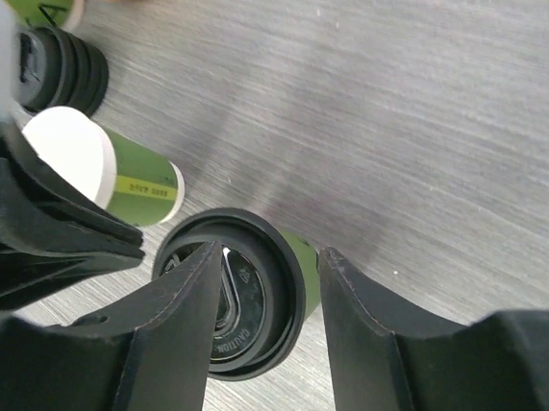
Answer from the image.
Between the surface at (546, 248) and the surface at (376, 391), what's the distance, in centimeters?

23.5 centimeters

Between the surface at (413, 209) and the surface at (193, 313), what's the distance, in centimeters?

21.3 centimeters

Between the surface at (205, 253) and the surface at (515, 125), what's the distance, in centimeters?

23.2 centimeters

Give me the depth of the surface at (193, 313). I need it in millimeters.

95 millimeters

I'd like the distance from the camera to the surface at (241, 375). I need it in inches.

7.2 inches

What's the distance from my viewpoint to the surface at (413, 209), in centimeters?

26.9 centimeters

